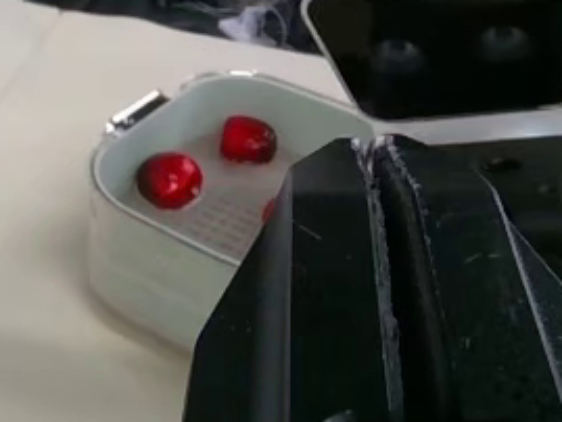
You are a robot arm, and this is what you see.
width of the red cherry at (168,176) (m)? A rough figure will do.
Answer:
0.03
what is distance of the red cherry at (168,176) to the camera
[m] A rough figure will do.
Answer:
0.40
